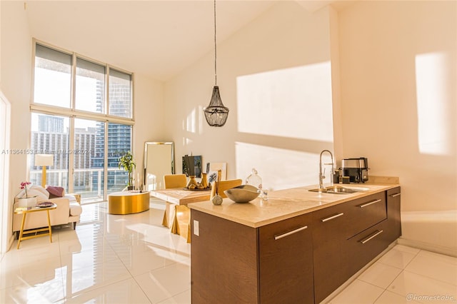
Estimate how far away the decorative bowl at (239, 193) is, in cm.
173.8
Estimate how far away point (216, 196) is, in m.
1.69
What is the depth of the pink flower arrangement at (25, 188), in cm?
345.5
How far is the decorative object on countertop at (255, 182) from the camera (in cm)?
202.7
